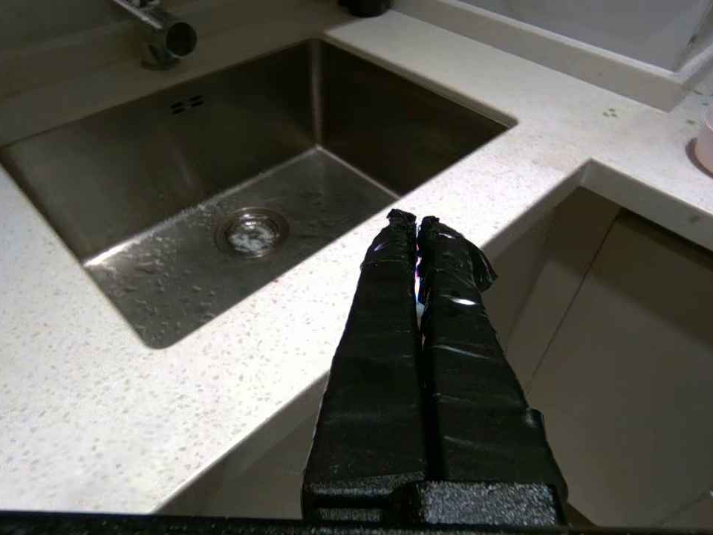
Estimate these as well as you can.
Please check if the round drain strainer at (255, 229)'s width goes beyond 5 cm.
Yes
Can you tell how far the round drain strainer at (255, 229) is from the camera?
Its depth is about 77.0 cm.
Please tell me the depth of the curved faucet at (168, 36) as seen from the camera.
The camera is 60.6 cm from the curved faucet at (168, 36).
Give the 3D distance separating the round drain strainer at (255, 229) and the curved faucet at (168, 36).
approx 28.9 cm
